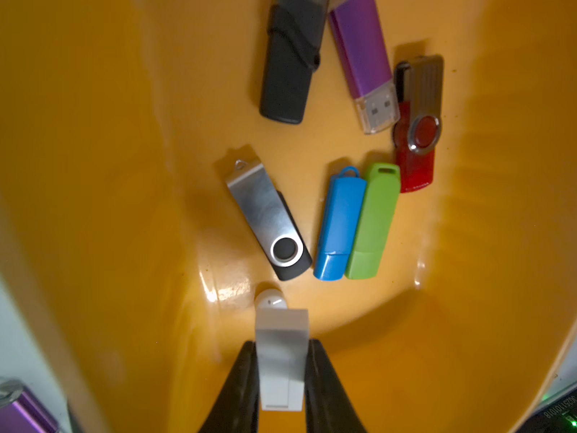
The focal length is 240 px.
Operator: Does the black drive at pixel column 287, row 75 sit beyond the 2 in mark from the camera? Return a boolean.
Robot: True
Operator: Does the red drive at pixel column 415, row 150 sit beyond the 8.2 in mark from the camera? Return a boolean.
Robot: False
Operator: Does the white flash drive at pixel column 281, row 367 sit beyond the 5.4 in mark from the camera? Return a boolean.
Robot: False
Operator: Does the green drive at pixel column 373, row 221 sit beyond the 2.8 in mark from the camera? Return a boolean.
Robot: True
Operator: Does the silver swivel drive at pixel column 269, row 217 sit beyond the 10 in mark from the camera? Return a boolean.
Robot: False
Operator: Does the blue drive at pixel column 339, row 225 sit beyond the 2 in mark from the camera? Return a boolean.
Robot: True
